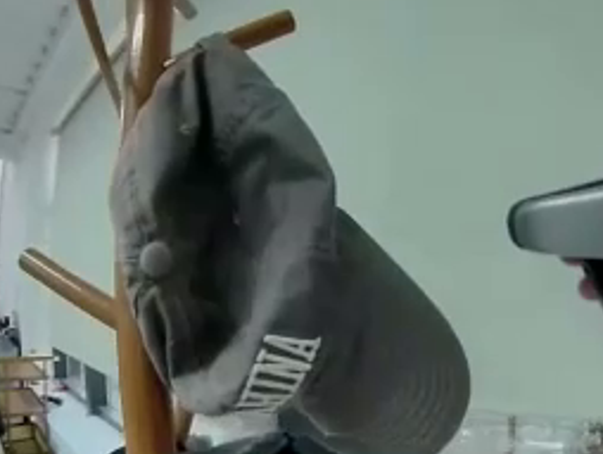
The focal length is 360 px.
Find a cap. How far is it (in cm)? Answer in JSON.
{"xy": [262, 300], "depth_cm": 16.4}
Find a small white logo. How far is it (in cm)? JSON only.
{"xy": [283, 360], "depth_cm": 15.8}
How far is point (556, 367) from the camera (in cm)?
49.8
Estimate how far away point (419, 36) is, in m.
0.687
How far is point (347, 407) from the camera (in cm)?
18.0
